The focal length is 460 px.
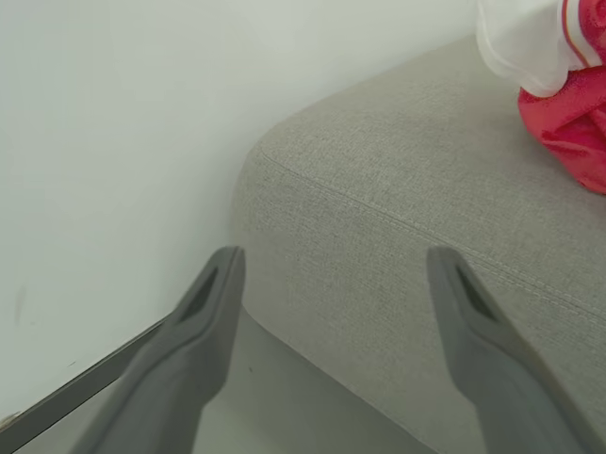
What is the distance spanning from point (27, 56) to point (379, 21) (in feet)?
1.62

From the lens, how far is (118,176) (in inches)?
19.92

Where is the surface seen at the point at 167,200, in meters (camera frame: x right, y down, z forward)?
(-0.162, -0.033, 0.571)

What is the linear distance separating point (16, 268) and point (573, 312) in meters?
0.50

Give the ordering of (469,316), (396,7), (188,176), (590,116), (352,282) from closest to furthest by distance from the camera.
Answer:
(469,316) → (590,116) → (352,282) → (188,176) → (396,7)

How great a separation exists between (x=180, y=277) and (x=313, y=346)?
26.0 centimetres

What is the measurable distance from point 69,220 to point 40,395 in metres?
0.23

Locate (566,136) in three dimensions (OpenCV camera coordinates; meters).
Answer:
(0.205, -0.070, 0.332)

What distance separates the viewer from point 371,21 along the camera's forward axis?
67.5 cm

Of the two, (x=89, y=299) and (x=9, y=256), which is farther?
(x=89, y=299)

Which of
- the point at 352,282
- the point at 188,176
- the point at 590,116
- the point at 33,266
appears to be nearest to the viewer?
the point at 590,116

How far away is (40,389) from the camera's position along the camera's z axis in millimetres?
567

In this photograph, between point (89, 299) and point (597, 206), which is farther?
point (89, 299)

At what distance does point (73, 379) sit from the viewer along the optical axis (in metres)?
0.60

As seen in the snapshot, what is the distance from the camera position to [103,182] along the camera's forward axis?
1.629ft

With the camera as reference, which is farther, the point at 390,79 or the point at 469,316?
the point at 390,79

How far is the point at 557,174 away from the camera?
362 mm

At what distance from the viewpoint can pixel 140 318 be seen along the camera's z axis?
0.64 metres

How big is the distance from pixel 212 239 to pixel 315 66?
11.27 inches

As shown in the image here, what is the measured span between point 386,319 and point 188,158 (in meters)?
0.32

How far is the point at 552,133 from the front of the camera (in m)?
0.34

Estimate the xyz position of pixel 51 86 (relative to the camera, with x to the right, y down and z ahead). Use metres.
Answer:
(-0.220, -0.124, 0.411)

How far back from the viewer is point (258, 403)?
59.9 centimetres
